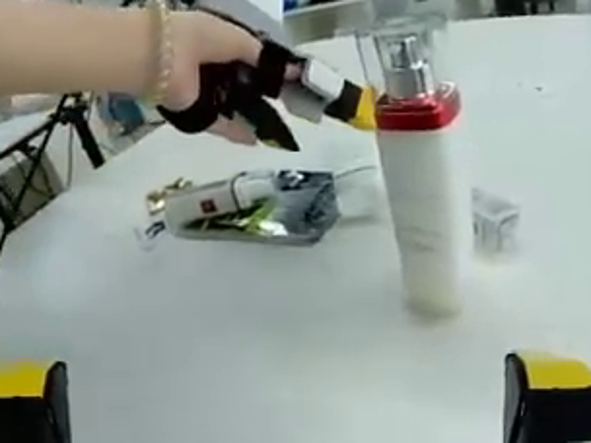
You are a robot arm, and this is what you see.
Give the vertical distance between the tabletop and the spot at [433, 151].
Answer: The spot at [433, 151] is 110 millimeters above the tabletop.
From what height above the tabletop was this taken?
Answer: The camera is 196 millimeters above the tabletop.
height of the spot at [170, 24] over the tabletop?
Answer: Measured up from the tabletop, the spot at [170, 24] is at 196 millimeters.
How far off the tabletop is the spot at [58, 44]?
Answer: Measured up from the tabletop, the spot at [58, 44] is at 212 millimeters.
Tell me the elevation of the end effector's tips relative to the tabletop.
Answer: The tool tip's height over the tabletop is 89 millimeters.
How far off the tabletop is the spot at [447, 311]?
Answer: Measured up from the tabletop, the spot at [447, 311] is at 0 millimeters.
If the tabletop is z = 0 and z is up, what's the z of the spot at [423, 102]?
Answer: Measured up from the tabletop, the spot at [423, 102] is at 132 millimeters.
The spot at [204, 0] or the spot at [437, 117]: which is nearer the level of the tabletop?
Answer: The one that's lower is the spot at [437, 117].
